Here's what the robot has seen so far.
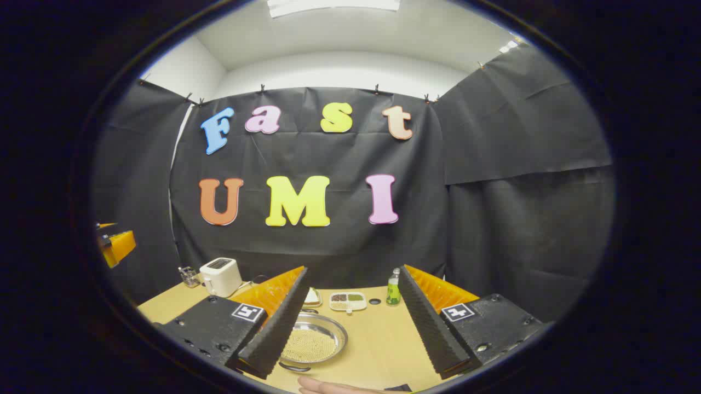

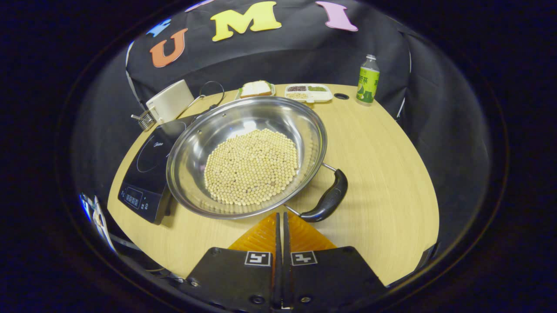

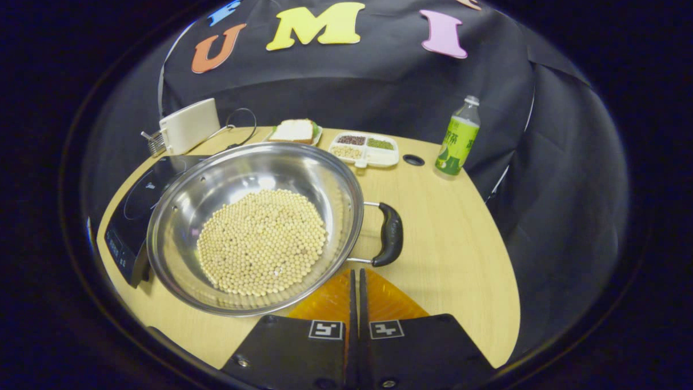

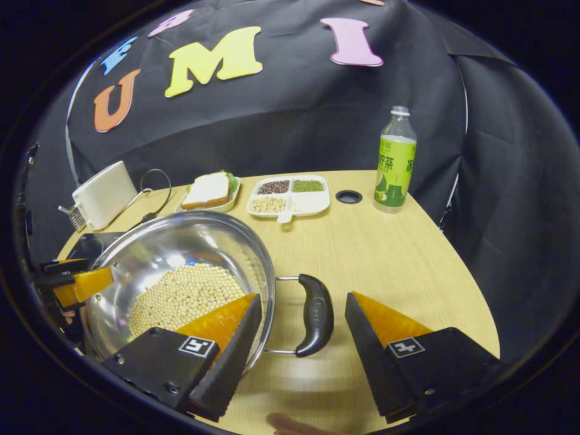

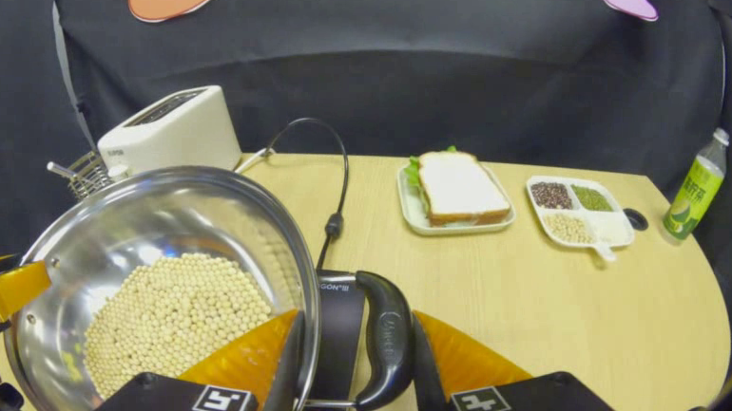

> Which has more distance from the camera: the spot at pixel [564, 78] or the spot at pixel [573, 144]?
spot at pixel [573, 144]
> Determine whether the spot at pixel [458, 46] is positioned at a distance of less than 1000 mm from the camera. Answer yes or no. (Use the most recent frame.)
Yes
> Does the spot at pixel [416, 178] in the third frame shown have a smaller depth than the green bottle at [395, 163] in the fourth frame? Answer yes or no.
No
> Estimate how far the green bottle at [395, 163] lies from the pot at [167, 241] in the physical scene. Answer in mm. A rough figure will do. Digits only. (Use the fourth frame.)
377
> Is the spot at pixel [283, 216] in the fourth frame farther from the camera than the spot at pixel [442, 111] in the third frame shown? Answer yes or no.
No
